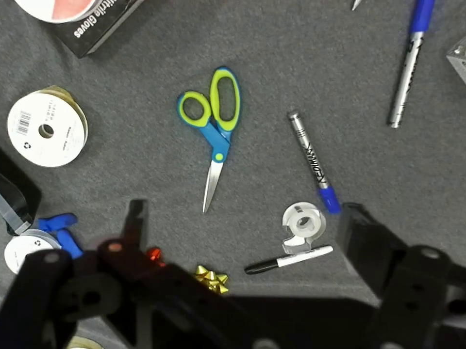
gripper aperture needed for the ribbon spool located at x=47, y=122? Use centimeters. I'd estimate 10.6 centimeters.
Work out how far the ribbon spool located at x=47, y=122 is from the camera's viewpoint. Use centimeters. Depth: 46.4 centimeters.
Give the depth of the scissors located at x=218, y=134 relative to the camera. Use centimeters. About 47.8 centimeters.
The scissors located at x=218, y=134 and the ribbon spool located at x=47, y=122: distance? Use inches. 8.8 inches or so.
